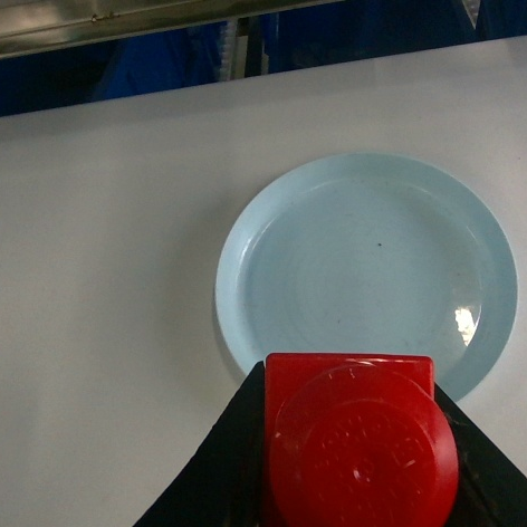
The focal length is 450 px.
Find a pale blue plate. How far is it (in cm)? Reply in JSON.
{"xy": [371, 254], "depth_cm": 29.8}
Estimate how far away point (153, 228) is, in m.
0.34
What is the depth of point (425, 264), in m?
0.29
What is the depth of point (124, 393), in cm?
28.4
